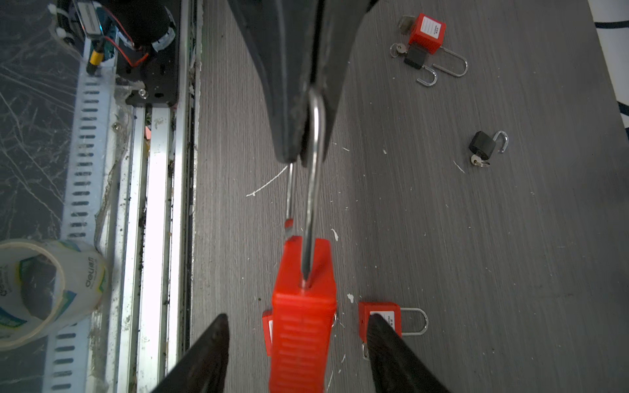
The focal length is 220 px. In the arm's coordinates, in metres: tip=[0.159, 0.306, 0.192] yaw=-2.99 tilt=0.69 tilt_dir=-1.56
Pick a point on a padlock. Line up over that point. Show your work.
Padlock: at (387, 308)
Where the gripper would land: (298, 324)
Offset right in the picture: about 0.126 m
Offset up in the picture: about -0.034 m (as if seen from straight overhead; perspective puts the point's pixel above the landing spot)
Picture right, in the arm's axes = (cos(yaw), sin(yaw)) = (cos(-2.99), sin(-2.99)) = (-0.989, -0.151)
Picture up, in the arm's axes = (-sin(yaw), cos(yaw)) = (0.151, -0.989)
Move = offset right * picture right + offset up * picture up = 0.126 * (-0.989, -0.151) + (-0.034) * (0.151, -0.989) = (-0.130, 0.015) m
Goal = tip + move = (0.159, 0.306) + (-0.130, 0.015) = (0.029, 0.321) m
Length of the move = sqrt((-0.130)^2 + 0.015^2) = 0.131 m
Lined up before moving (within 0.02 m)? 0.131 >= 0.02, so no
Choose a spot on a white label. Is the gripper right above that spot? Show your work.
White label: at (431, 28)
Where the gripper would land: (298, 324)
Offset right in the picture: about 0.226 m
Offset up in the picture: about 0.344 m
Picture right, in the arm's axes = (cos(yaw), sin(yaw)) = (cos(-2.99), sin(-2.99)) = (-0.989, -0.151)
Picture up, in the arm's axes = (-sin(yaw), cos(yaw)) = (0.151, -0.989)
Move = offset right * picture right + offset up * picture up = 0.226 * (-0.989, -0.151) + 0.344 * (0.151, -0.989) = (-0.172, -0.374) m
Goal = tip + move = (0.159, 0.306) + (-0.172, -0.374) = (-0.013, -0.068) m
Length of the move = sqrt((-0.172)^2 + (-0.374)^2) = 0.412 m
Lined up (within 0.02 m)? 0.412 >= 0.02, so no
